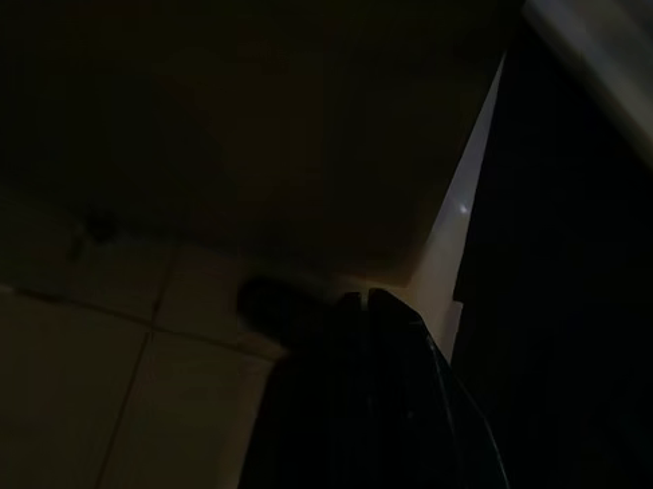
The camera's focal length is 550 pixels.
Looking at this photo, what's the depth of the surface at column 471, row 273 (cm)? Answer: 71.7 cm.
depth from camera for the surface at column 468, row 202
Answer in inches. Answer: 29.3 in.
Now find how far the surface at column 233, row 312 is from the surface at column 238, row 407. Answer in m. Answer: 0.120 m.
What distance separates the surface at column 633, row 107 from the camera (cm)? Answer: 74.3 cm.
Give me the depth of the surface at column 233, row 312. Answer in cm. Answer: 72.8 cm.
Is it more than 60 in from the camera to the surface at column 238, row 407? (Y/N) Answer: N.
